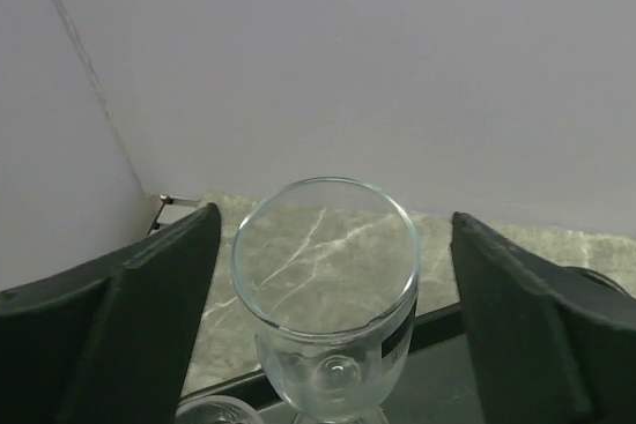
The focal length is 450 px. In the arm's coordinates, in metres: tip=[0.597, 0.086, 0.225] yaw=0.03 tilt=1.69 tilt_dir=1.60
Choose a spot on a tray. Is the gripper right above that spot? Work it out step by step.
Tray: at (431, 403)
Going straight down, the gripper lands at: (342, 421)
Gap right in the image ≈ 0.058 m
Gap up in the image ≈ 0.012 m
Image right, in the arm's axes = (cos(yaw), sin(yaw)) = (cos(0.03), sin(0.03)) = (1.000, 0.030)
Image up, in the arm's axes = (-sin(yaw), cos(yaw)) = (-0.030, 1.000)
Move = gap right * image right + gap up * image up = 0.058 * (1.000, 0.030) + 0.012 * (-0.030, 1.000) = (0.058, 0.014) m
Target = tip + move = (0.597, 0.086) + (0.058, 0.014) = (0.655, 0.100) m
Length of the move = sqrt(0.058^2 + 0.014^2) = 0.060 m
Lined up (within 0.02 m)? 0.060 >= 0.02, so no
